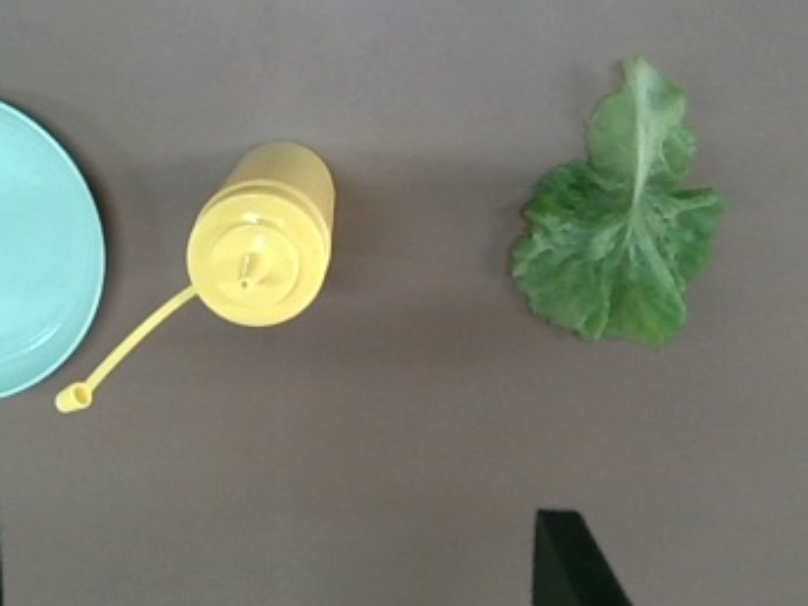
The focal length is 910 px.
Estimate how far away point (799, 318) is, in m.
0.56
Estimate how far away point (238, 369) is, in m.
0.58
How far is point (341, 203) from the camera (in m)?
0.56
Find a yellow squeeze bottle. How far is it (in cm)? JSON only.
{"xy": [261, 240], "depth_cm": 38.7}
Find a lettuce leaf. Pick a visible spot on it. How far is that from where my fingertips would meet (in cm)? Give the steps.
Where the fingertips would meet: pixel (277, 529), depth ≈ 16.4 cm
Lettuce leaf: pixel (609, 252), depth ≈ 54.0 cm
Ahead = object depth − fingertip depth = 54.0 − 16.4 = 37.6 cm
Right of the fingertips ≈ 17.3 cm
Down from the fingertips ≈ -2.8 cm
Total distance = √(ahead² + right² + down²) = √(37.6² + 17.3² + (-2.8)²) = 41.5 cm
